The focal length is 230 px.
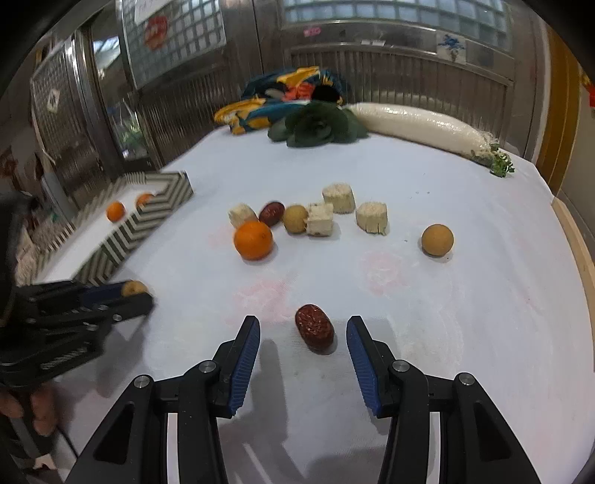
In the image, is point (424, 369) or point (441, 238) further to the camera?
point (441, 238)

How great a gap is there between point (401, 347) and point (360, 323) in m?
0.043

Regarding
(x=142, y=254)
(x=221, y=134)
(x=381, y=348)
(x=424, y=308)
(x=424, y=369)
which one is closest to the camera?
(x=381, y=348)

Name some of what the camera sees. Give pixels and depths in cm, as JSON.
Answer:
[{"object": "wrinkly red jujube", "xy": [314, 328], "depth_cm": 12.7}]

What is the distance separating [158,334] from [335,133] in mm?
386

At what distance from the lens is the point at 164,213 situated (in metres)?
0.248

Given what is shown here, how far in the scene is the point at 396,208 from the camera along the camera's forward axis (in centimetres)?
21.5

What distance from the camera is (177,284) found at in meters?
0.179

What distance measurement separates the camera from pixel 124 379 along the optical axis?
0.398ft

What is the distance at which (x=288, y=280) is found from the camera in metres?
0.170

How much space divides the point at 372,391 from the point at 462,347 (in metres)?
0.093

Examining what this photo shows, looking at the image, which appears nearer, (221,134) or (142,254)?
(142,254)

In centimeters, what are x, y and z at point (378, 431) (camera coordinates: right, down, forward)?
(4.3, 9.0, 9.4)

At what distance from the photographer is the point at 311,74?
1.392 feet

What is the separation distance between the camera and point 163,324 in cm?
15.4

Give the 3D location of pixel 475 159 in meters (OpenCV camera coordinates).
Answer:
(0.316, -0.188, 0.290)

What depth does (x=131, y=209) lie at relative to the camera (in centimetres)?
29.3

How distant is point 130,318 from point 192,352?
2.31 inches
